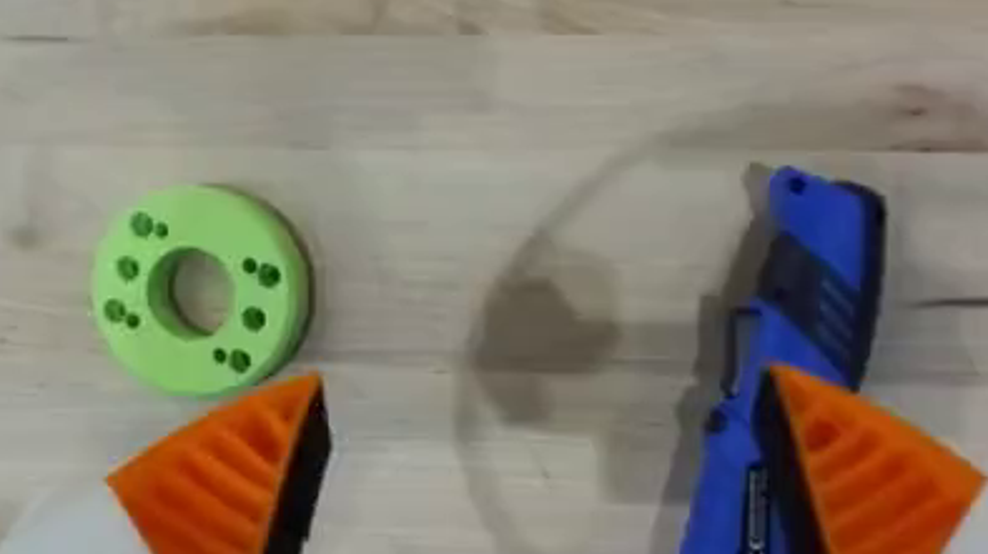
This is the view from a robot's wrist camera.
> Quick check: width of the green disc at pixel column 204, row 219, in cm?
9.1 centimetres
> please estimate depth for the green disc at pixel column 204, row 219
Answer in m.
0.373 metres
